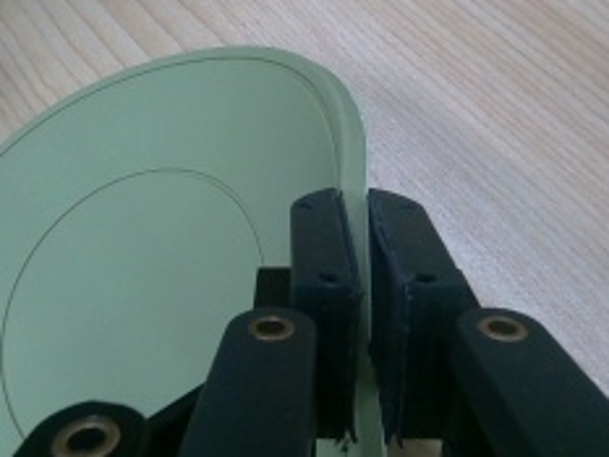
1. What's the camera-distance offset of the surface at x=432, y=207 beyond the surface at x=325, y=246? [m] Number only.
0.073
2. Less than 0.3 m between the lens and the surface at x=354, y=35?
Yes
3. which one is more distant the surface at x=184, y=142 or the surface at x=165, y=346
surface at x=184, y=142
4. How far does the camera sit from the surface at x=526, y=178? [m] Number only.
0.156
5. Estimate how far from the lens the surface at x=283, y=147 is. [m] Number only.
0.154
